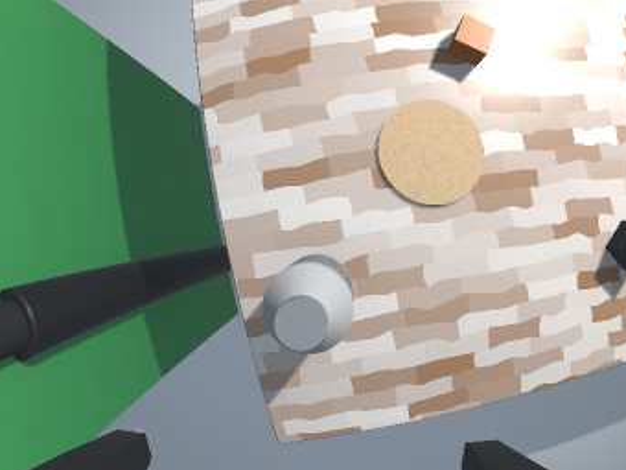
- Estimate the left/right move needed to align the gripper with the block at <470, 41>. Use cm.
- right 12.1 cm
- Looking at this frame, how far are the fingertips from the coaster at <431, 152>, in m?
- about 0.305 m
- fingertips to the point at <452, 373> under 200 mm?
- no
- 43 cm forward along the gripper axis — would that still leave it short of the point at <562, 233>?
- no
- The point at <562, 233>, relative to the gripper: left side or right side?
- right
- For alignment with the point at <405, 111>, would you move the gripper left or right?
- right
